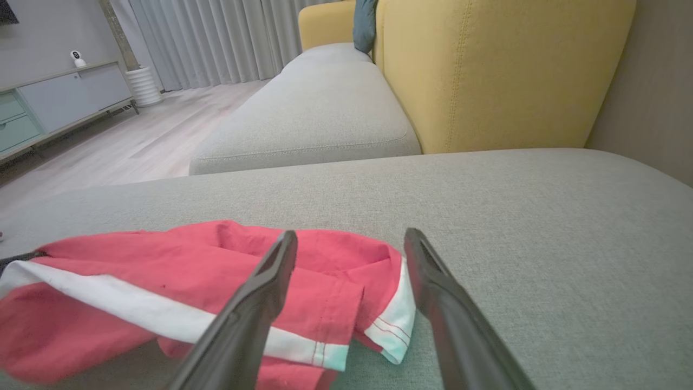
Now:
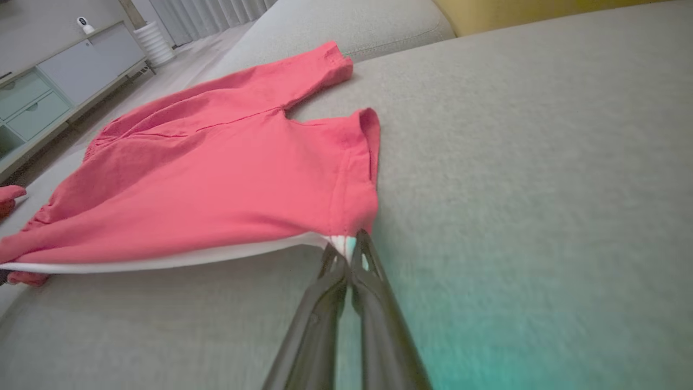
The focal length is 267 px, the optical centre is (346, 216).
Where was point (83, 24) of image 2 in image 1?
[76, 57]
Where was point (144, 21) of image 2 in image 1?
[138, 65]
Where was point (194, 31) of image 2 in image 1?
[185, 81]
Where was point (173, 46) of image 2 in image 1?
[161, 91]
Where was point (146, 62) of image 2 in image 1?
[131, 101]
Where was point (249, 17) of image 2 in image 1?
[241, 78]
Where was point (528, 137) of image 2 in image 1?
[458, 260]
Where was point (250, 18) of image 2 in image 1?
[241, 80]
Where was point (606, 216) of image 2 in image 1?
[503, 329]
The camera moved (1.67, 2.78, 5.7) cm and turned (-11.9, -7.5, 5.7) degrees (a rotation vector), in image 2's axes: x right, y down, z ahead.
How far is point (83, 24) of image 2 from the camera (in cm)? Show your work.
In image 1: (76, 57)
Lens distortion: too large to triangulate
Estimated depth ≈ 220.6 cm
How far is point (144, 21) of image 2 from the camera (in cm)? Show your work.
In image 1: (138, 65)
Lens distortion: too large to triangulate
Estimated depth ≈ 264.1 cm
